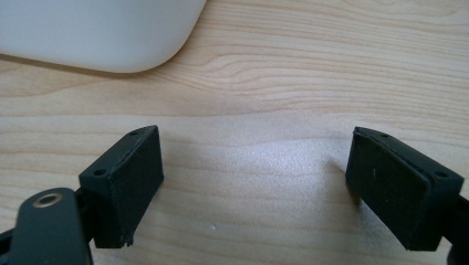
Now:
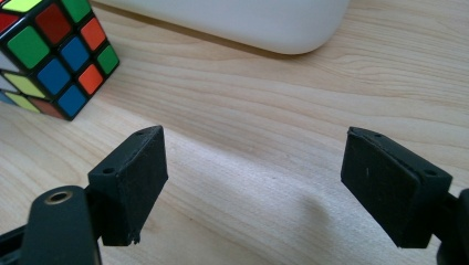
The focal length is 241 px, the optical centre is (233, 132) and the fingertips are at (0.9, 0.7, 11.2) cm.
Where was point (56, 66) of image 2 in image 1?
out of view
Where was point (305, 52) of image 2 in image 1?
[157, 66]
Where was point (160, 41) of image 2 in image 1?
out of view
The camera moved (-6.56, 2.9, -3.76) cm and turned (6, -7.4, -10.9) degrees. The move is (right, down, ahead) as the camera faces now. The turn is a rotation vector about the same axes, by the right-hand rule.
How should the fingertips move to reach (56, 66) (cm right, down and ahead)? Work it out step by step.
Match in image 1: out of view, so can't triangulate
Depth ≈ 12.6 cm
Right of the camera = (x - centre x) · depth / focal length = (56 - 233) · 12.6 / 241 = -9.3 cm
Down from the camera = (y - centre y) · depth / focal length = (66 - 132) · 12.6 / 241 = -3.5 cm
Offset = (right, down, depth) - fingertips = (-9.3, -3.5, 12.6) - (0.9, 0.7, 11.2) = (-10.2, -4.2, 1.4) cm
If I closed now, would that point be between the fingertips? no
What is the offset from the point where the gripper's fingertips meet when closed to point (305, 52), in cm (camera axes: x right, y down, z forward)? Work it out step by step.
Match in image 1: (157, 66)
Lens distortion: small
Corrected for the turn = (157, 66) rotated by (-6, 7.4, 10.9) degrees = (202, 84)
Disparity in x = 202 - 305 = -103 px
Pixels from centre = 202 - 233 = -31 px
Depth = (focal length · move right - pixels from centre · move ahead) / disparity = (241 · (-6.56) - (-31) · (-3.76)) / (-103) = (-1580.96 - 116.56) / (-103) = -1697.52 / (-103) = 16.5 cm
Right of the camera = (x - centre x) · depth / focal length = (305 - 233) · 16.5 / 241 = 4.9 cm
Down from the camera = (y - centre y) · depth / focal length = (52 - 132) · 16.5 / 241 = -5.5 cm
Offset = (right, down, depth) - fingertips = (4.9, -5.5, 16.5) - (0.9, 0.7, 11.2) = (4.0, -6.2, 5.3) cm
If I closed now, would that point be between the fingertips? no
